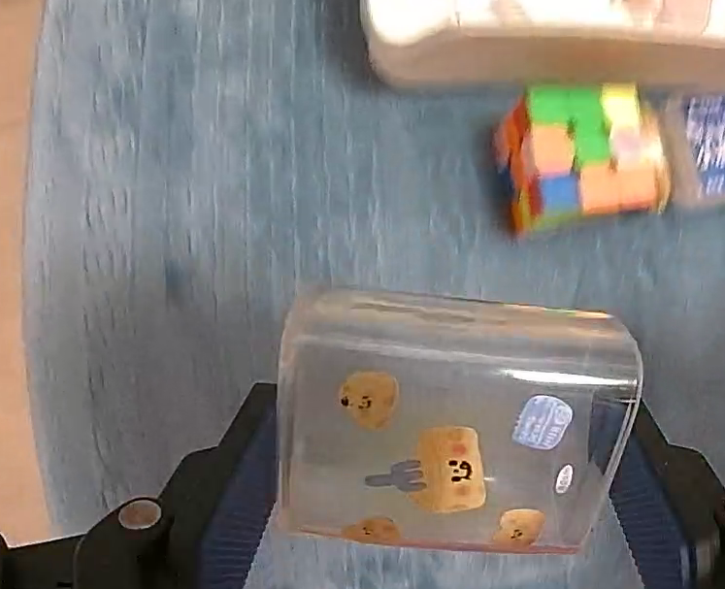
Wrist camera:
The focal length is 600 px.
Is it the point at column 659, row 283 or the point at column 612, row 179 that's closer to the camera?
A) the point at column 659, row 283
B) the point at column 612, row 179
B
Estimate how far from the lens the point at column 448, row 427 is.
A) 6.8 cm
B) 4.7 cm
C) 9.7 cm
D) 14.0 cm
C
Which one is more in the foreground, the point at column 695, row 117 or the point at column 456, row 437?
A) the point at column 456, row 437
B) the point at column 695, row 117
A
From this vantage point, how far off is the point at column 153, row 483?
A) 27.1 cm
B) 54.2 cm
A
